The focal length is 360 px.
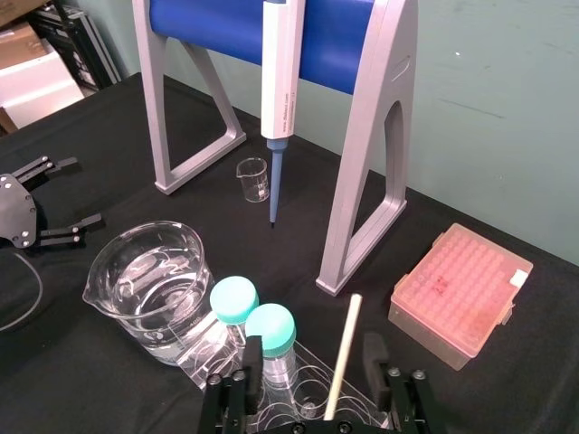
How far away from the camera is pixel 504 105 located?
59.9cm

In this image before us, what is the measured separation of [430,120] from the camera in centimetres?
71.2

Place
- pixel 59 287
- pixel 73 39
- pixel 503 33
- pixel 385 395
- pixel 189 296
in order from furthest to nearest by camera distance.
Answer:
pixel 73 39 > pixel 503 33 > pixel 59 287 > pixel 189 296 > pixel 385 395

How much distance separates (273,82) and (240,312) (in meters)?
0.18

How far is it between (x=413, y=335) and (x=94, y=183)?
0.49 m

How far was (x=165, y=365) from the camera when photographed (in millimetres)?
351

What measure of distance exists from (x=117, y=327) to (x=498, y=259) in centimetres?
39.7

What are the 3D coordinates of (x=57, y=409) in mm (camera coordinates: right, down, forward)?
(-222, 176, 332)

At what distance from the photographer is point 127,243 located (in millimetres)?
313

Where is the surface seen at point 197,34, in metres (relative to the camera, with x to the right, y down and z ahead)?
(-0.093, -0.183, 0.343)

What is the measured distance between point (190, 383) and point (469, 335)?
0.840 ft

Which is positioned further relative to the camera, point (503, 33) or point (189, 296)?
point (503, 33)

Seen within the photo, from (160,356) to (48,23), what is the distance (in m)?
1.62

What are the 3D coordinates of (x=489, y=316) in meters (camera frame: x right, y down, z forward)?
(0.171, 0.081, 0.307)

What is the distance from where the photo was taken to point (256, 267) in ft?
1.37

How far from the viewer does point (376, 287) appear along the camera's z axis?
391 millimetres

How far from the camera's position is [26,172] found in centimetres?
36.8

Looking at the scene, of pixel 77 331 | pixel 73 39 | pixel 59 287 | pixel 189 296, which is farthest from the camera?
pixel 73 39

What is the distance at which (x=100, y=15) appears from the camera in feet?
4.46

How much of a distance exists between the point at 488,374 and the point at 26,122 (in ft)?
5.75

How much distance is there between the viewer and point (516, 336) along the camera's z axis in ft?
1.13

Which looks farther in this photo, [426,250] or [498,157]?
[498,157]

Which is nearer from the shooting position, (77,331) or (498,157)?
(77,331)
